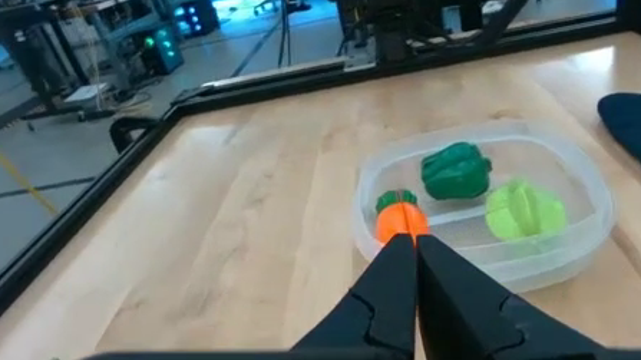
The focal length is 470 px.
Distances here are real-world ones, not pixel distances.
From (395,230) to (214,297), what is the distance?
0.15 meters

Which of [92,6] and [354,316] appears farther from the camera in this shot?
[92,6]

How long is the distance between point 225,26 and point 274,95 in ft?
14.62

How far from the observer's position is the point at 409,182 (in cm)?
43.5

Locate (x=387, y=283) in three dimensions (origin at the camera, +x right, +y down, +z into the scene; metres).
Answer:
(0.012, 0.018, 0.079)

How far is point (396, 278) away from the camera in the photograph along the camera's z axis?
8.1 centimetres

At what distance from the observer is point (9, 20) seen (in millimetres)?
3652

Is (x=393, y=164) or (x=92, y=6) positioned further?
(x=92, y=6)

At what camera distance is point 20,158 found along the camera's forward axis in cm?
327.1

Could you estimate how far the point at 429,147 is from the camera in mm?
480

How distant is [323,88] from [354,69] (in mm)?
59

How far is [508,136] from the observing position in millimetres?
462

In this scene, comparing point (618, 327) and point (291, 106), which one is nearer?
point (618, 327)

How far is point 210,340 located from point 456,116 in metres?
0.37

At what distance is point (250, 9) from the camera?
461.6 centimetres

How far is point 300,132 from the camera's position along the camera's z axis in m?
0.62

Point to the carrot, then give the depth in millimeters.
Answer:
[399,215], 328 millimeters

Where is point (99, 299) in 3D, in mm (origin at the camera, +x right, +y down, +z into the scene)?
(-183, 100, 410)
